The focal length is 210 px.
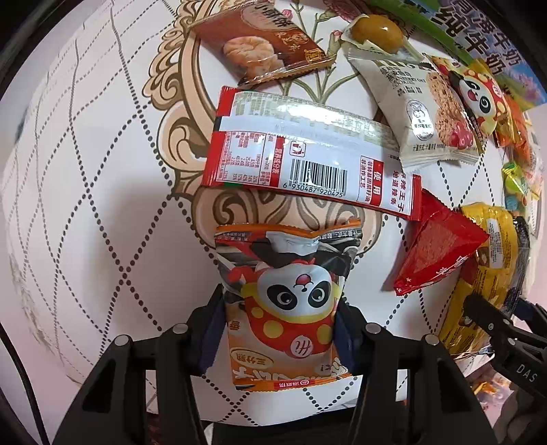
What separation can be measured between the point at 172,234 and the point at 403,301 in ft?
0.572

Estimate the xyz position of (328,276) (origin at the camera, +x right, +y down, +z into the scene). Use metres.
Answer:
(0.023, 0.019, 0.087)

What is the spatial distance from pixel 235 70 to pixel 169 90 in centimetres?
5.1

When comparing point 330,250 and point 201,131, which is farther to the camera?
point 201,131

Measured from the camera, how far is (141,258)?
121mm

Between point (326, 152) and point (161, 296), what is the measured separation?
0.143 m

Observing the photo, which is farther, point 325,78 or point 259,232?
point 325,78

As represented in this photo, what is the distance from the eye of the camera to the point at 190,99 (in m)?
0.117

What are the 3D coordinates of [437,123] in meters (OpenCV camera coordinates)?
(0.114, -0.075, 0.099)

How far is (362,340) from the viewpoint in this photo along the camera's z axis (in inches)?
2.72

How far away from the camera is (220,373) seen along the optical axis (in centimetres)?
13.1

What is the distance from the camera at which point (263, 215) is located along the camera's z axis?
0.412 feet

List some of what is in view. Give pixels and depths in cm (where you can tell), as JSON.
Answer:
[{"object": "round white table", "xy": [102, 170], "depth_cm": 11.3}, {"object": "oat cookie packet", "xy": [427, 113], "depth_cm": 10.0}, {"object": "red packet", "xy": [437, 253]}, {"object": "small orange panda snack packet", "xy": [285, 301], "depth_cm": 8.7}, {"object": "brown pastry packet", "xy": [267, 51], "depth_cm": 10.0}]

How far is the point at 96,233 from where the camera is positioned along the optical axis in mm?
115

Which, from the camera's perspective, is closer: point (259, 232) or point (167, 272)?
point (259, 232)

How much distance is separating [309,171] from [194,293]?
0.344 feet

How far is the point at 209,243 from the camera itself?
0.125 metres

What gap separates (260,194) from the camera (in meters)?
0.124
